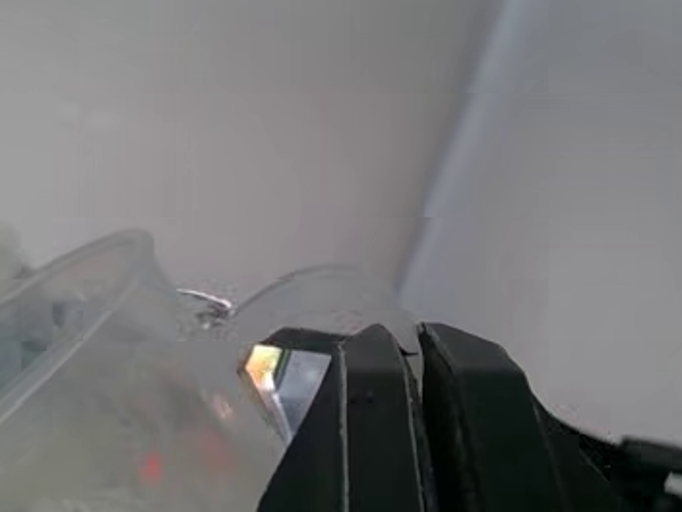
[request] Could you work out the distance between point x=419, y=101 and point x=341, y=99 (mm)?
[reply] 98 mm.
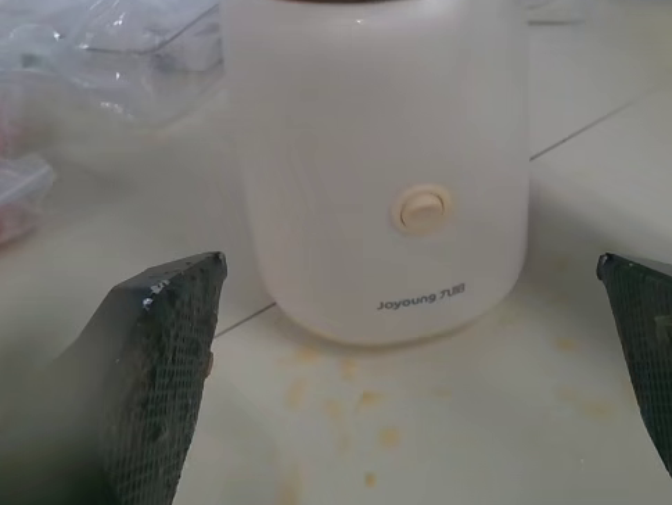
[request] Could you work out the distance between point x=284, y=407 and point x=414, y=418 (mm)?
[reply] 55 mm.
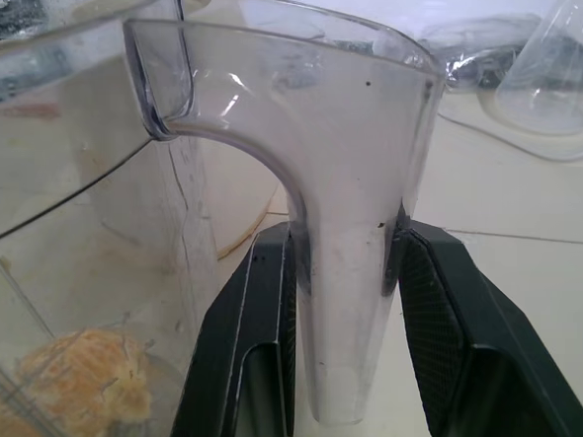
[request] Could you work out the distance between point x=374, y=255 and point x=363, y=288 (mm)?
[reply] 9 mm.
